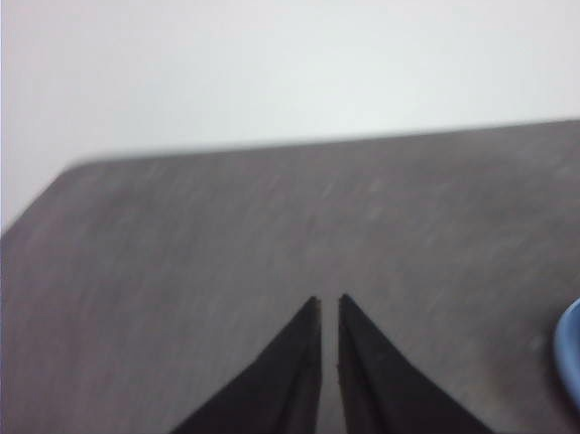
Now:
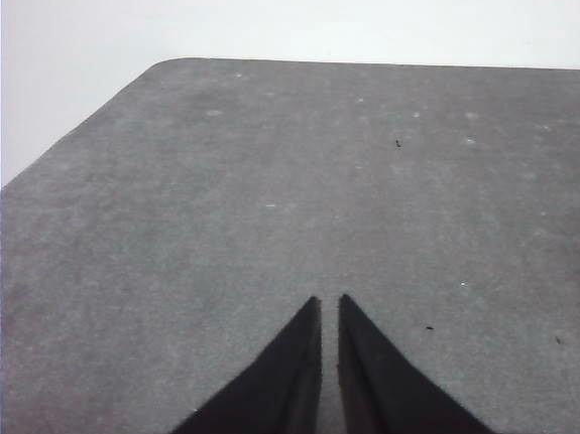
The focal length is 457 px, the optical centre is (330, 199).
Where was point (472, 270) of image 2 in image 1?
hidden
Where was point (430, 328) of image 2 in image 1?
hidden
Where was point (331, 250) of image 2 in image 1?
[253, 349]
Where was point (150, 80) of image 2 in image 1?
[60, 190]
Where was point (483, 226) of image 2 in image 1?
[392, 298]
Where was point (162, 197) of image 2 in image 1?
[80, 322]
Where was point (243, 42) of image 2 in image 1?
[153, 140]
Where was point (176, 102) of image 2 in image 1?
[88, 211]
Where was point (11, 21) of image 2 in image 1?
out of view
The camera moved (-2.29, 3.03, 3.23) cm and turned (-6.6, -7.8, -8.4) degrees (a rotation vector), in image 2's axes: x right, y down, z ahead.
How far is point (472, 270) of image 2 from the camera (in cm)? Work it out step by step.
Match in image 1: hidden, so can't triangulate
Estimated depth: about 31.2 cm
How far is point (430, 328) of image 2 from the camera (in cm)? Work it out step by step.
Match in image 1: hidden, so can't triangulate
Estimated depth: about 26.8 cm
